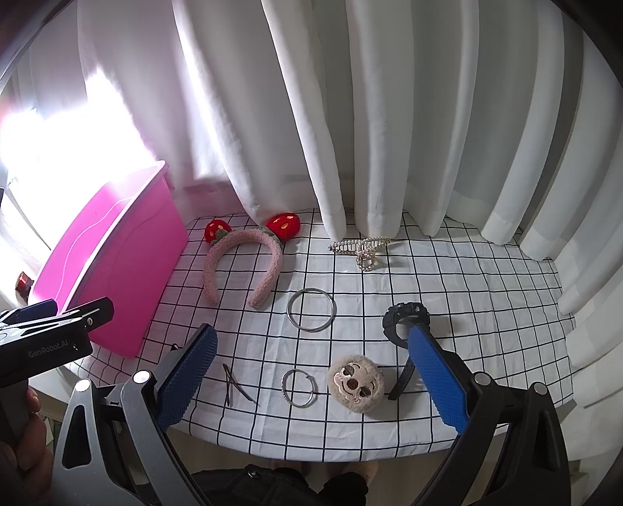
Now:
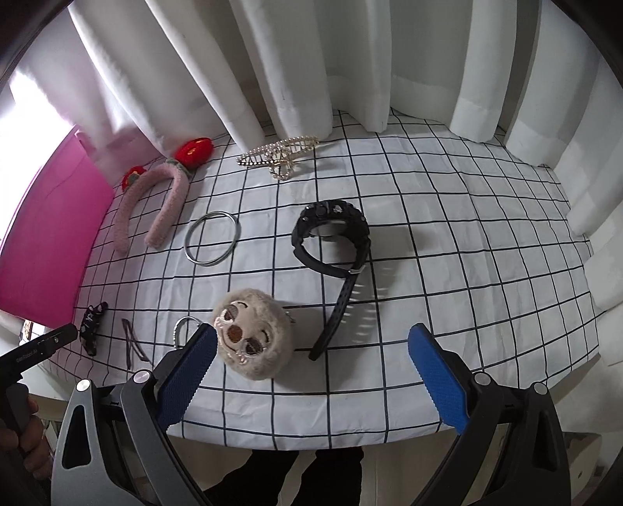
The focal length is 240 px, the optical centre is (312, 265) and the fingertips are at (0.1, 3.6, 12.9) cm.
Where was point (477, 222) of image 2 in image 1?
[492, 312]
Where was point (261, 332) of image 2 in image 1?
[370, 383]
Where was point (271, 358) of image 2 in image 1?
[376, 398]
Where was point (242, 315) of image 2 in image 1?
[357, 373]
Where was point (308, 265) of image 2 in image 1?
[392, 340]
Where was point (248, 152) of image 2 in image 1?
[339, 243]
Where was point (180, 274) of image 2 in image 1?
[285, 335]
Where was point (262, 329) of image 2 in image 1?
[371, 381]
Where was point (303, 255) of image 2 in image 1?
[392, 335]
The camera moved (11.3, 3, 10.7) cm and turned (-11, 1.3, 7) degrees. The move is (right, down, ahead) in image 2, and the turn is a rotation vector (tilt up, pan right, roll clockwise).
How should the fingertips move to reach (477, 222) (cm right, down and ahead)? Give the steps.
Match in image 1: (492, 312)
Lens distortion: too large to triangulate
Depth by eye ≈ 22.4 cm
Right of the camera ≈ 19.0 cm
Down from the camera ≈ -5.0 cm
From the fingertips = (right, down, depth) − fingertips = (19.0, -5.0, 22.4) − (0.1, 3.6, 12.9) = (18.9, -8.6, 9.5) cm
Would the fingertips close on that exact spot? no
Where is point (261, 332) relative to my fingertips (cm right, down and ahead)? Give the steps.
Match in image 1: (370, 383)
Lens distortion: too large to triangulate
Depth by eye ≈ 16.8 cm
Right of the camera ≈ -3.8 cm
Down from the camera ≈ 4.8 cm
From the fingertips = (right, down, depth) − fingertips = (-3.8, 4.8, 16.8) − (0.1, 3.6, 12.9) = (-3.9, 1.2, 3.9) cm
Would the fingertips close on that exact spot? no
